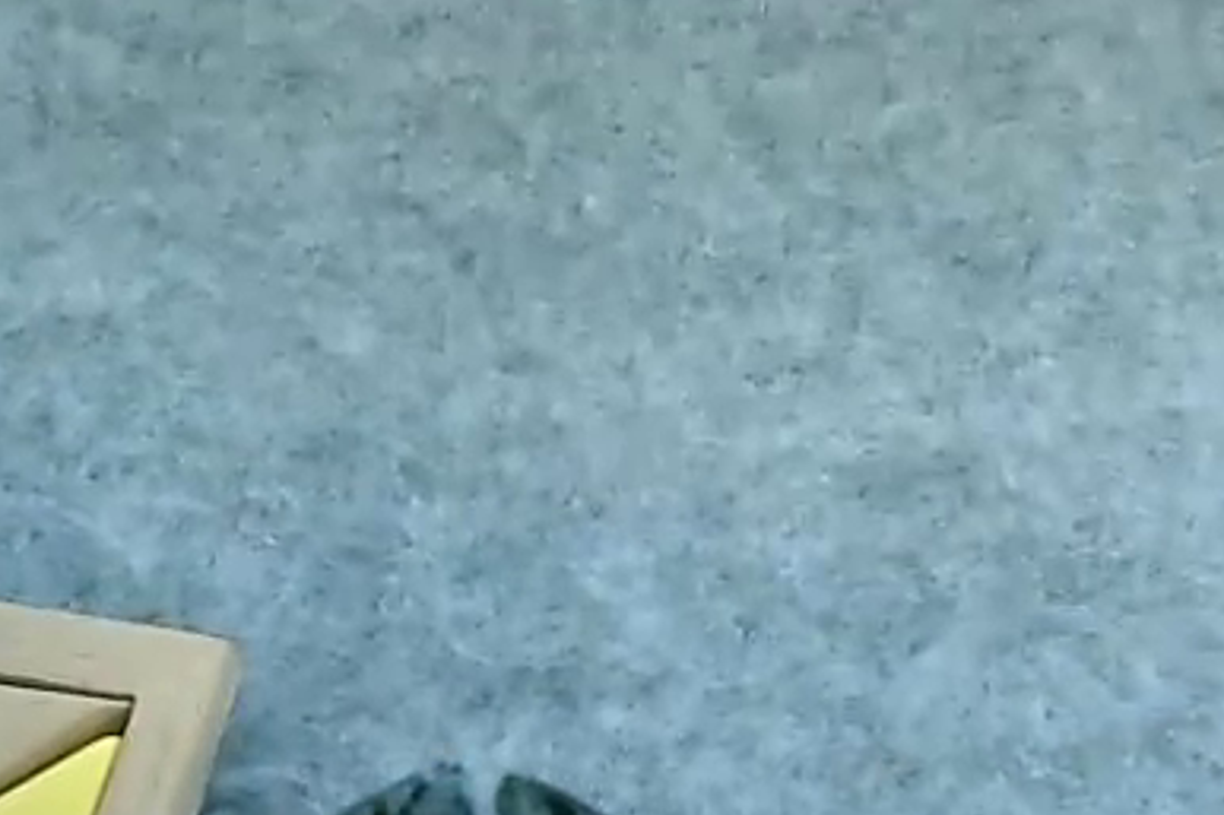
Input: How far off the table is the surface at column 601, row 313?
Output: 0.0 cm
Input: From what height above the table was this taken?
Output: 17.7 cm
